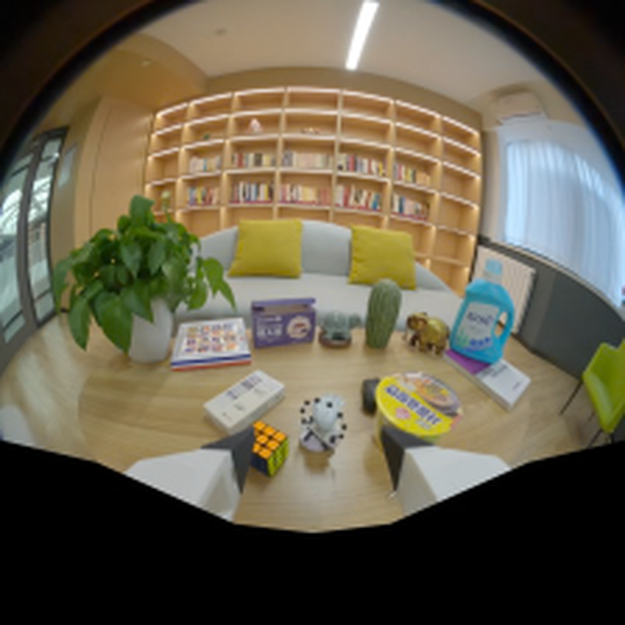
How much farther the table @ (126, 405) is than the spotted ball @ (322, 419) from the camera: 5 cm.
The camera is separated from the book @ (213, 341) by 57 cm.
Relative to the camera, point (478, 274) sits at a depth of 239 cm.
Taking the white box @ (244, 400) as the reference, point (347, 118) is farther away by 155 cm.
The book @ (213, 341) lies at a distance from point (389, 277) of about 106 cm.
